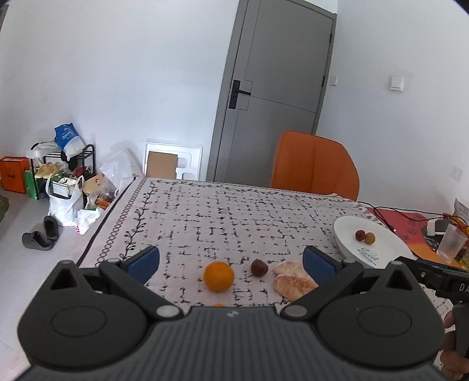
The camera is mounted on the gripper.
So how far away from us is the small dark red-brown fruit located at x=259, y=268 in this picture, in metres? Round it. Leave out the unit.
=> 0.29
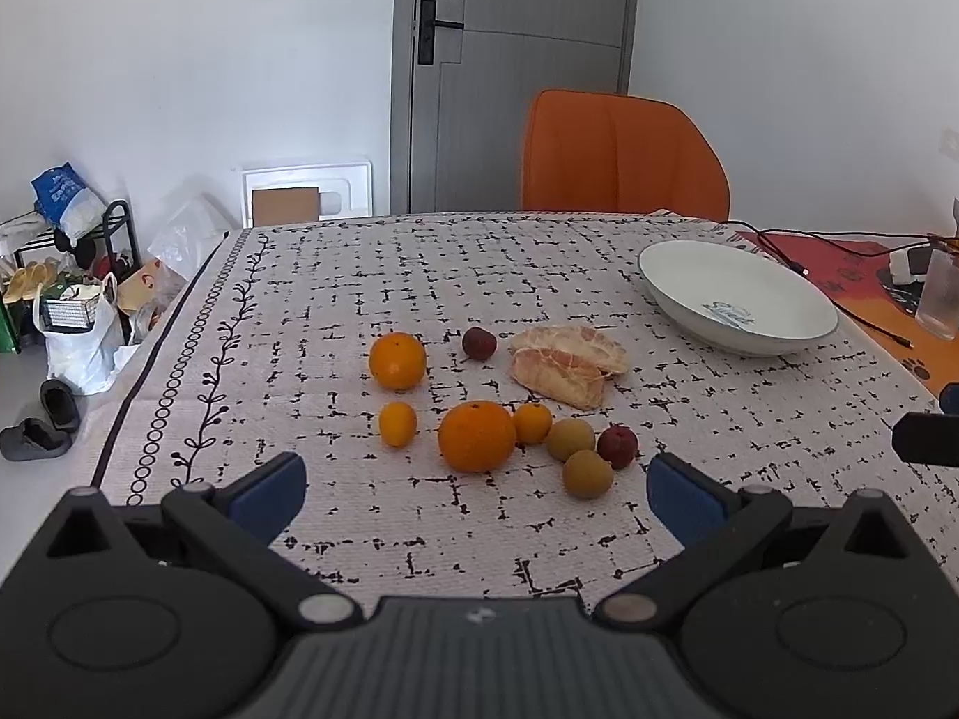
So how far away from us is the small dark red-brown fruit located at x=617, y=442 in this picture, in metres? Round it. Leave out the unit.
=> 0.28
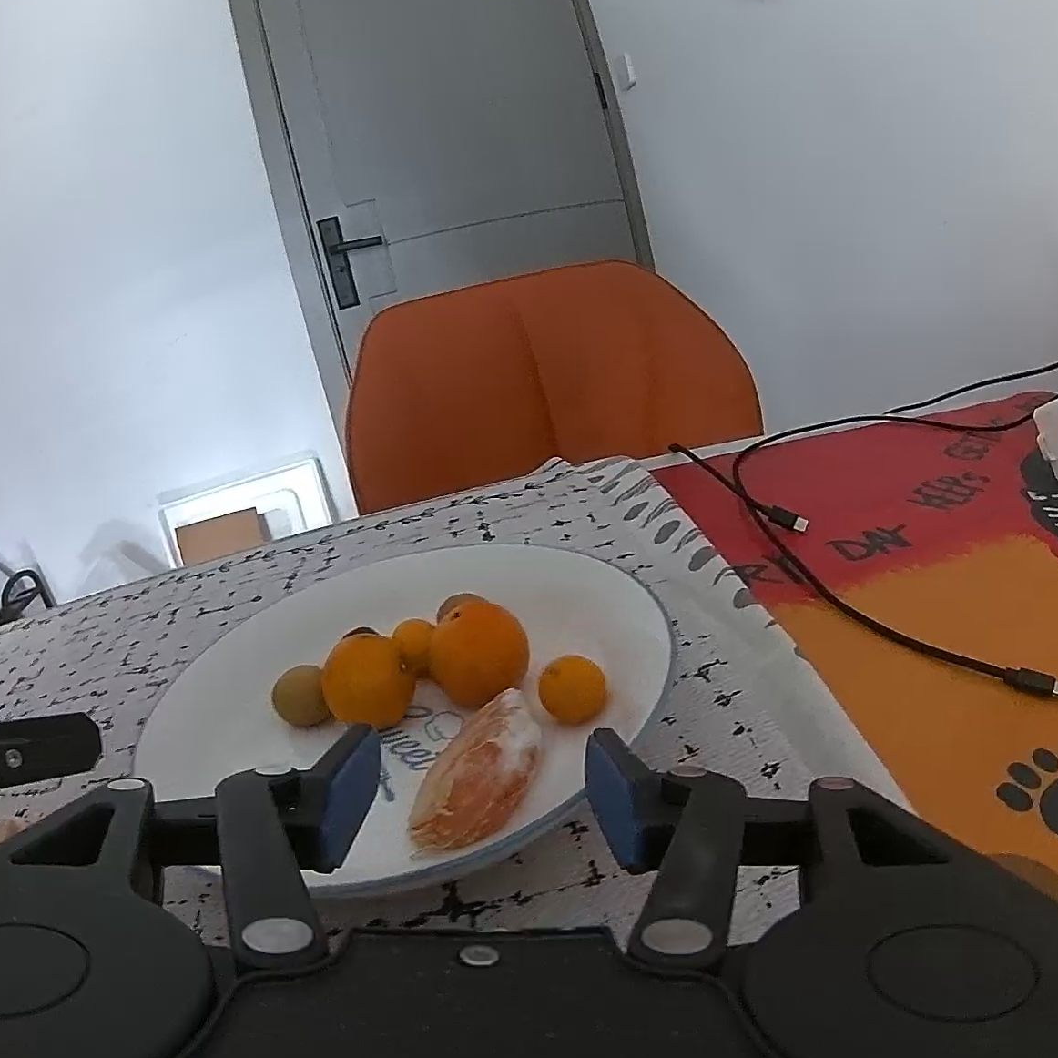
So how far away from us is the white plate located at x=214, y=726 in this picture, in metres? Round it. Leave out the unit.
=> 0.26
